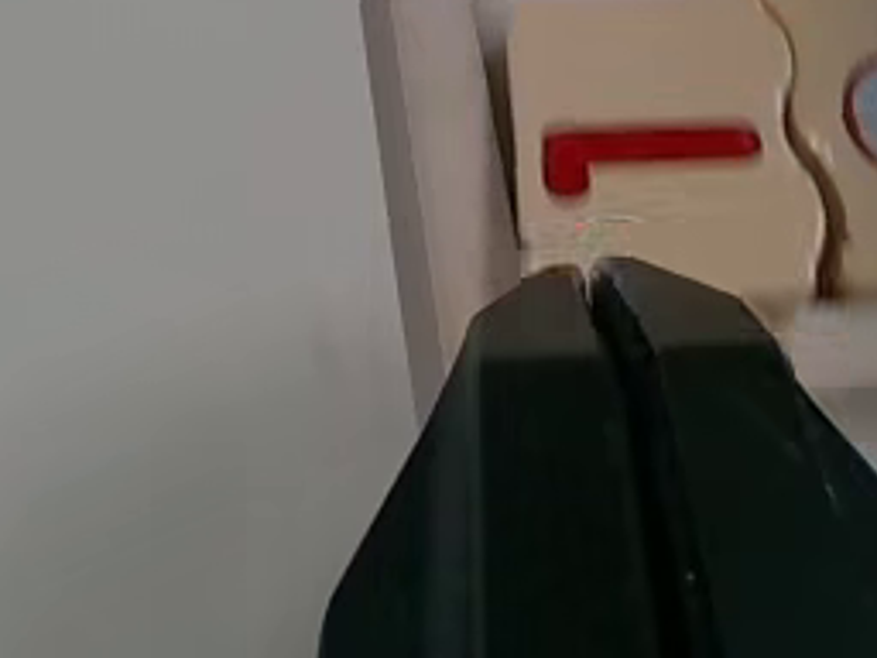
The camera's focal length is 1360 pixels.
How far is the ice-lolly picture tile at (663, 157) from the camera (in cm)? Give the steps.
Real size ≈ 2.7 cm
Endpoints: (514, 167), (791, 149)
Size in the image = √((791 − 514)² + (167 − 149)²) = 278 px
Distance from the camera = focal length × real size ÷ size in the image = 1360 × 2.7 ÷ 278 = 13.2 cm
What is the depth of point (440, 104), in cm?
13.7
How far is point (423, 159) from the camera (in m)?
0.134
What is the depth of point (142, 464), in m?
0.121
